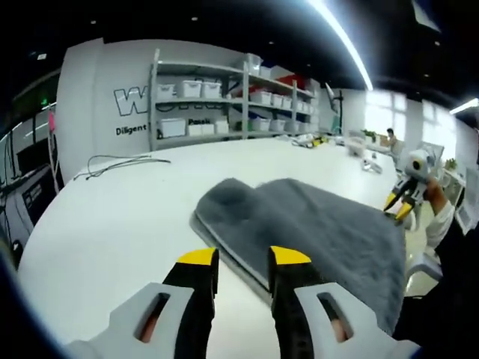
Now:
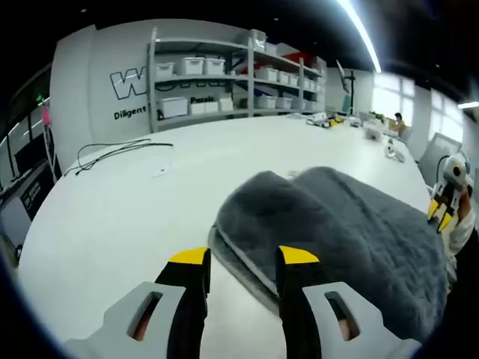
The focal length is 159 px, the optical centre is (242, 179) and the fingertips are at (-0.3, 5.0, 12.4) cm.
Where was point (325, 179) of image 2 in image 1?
[284, 186]
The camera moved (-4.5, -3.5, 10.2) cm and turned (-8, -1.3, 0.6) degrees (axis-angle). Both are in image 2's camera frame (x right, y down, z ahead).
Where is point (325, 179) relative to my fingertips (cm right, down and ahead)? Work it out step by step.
In image 1: (284, 186)
Lens distortion: too large to triangulate
Estimated depth ≈ 27.8 cm
Right of the camera ≈ 16.2 cm
Down from the camera ≈ -0.1 cm
From the fingertips = (right, down, depth) − fingertips = (16.2, -0.1, 27.8) − (-0.3, 5.0, 12.4) = (16.5, -5.1, 15.4) cm
Would closing now pinch that exact spot? no
